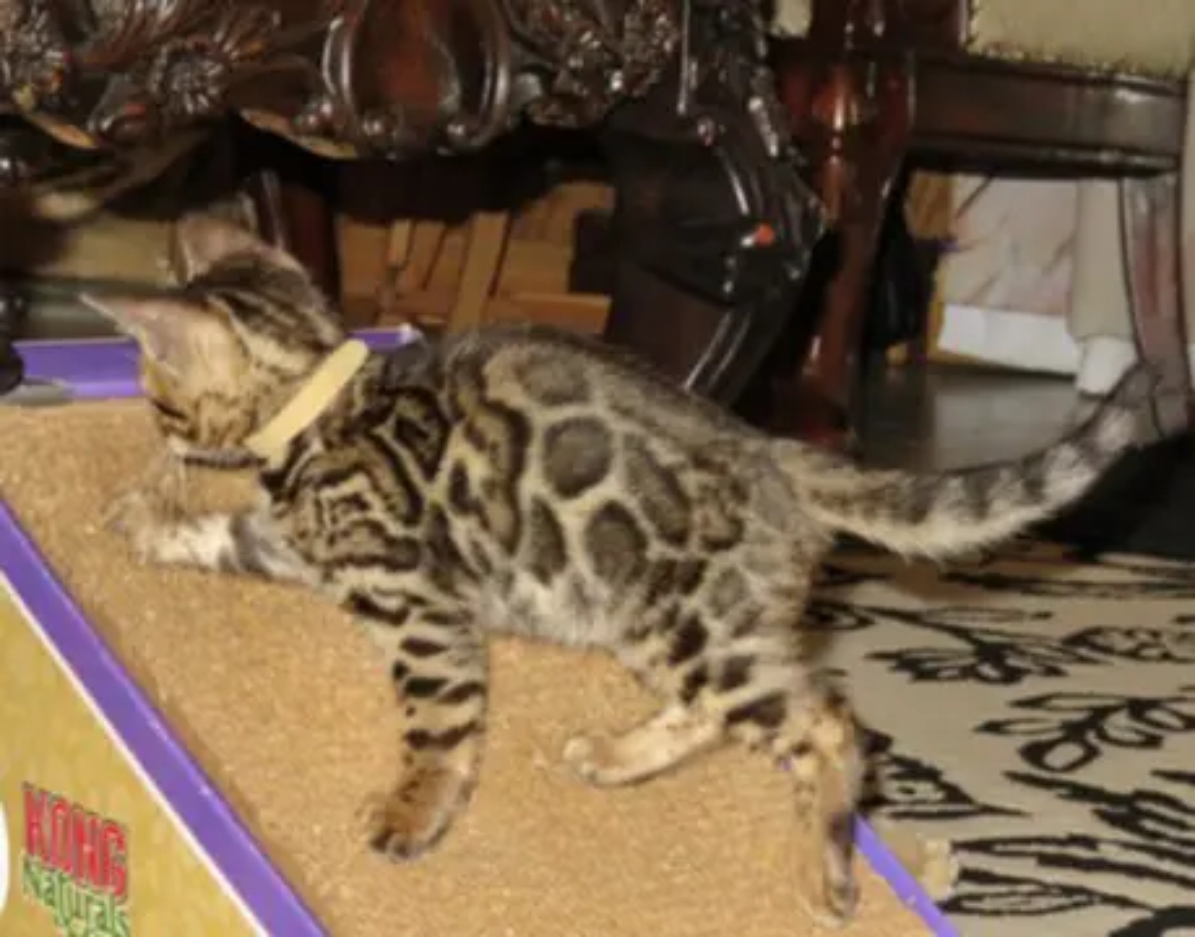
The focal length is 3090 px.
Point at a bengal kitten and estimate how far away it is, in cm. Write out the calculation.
Location: (542, 529)
Opposite edges: (89, 303), (1019, 529)
Apparent size = sqrt((1019 - 89)**2 + (529 - 303)**2) = 957 px
Real size ~ 39.0 cm
Depth = focal length * real size / apparent size = 3090 * 39.0 / 957 = 125.9 cm
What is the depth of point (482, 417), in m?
1.268
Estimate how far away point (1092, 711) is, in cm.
159.9
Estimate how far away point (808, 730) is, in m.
1.259
